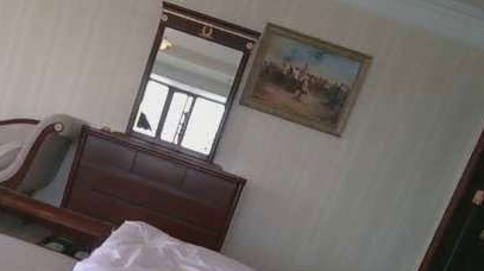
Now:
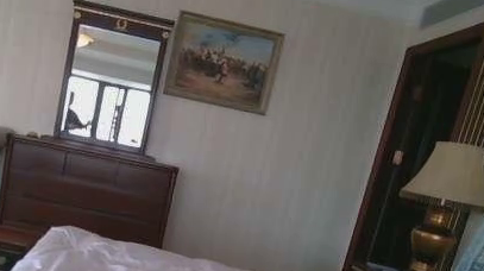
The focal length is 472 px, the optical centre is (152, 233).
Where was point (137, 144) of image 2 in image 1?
[206, 151]
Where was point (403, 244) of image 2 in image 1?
out of view
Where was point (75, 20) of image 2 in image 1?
[161, 23]
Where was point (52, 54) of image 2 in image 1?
[135, 53]
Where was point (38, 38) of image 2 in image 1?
[123, 37]
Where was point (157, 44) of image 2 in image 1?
[240, 54]
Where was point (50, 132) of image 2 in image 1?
[122, 129]
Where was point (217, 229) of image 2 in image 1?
[275, 247]
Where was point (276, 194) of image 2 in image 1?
[341, 219]
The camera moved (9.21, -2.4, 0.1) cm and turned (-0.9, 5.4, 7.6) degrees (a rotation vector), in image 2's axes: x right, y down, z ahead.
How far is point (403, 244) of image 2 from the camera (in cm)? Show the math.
In image 1: out of view, so can't triangulate
Depth: about 347.8 cm
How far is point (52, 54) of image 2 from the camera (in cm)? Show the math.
In image 1: (135, 53)
Lens distortion: small
Corrected for the turn = (135, 53) rotated by (0.9, -5.4, -7.6) degrees = (65, 49)
Parallax in x = 65 - 52 = 13 px
Pixels from centre = 65 - 152 = -87 px
Depth = (focal length * move right - pixels from centre * move ahead) / parallax = (472 * 9.21 - (-87) * 0.1) / 13 = (4347.12 - (-8.7)) / 13 = 4355.82 / 13 = 335.1 cm
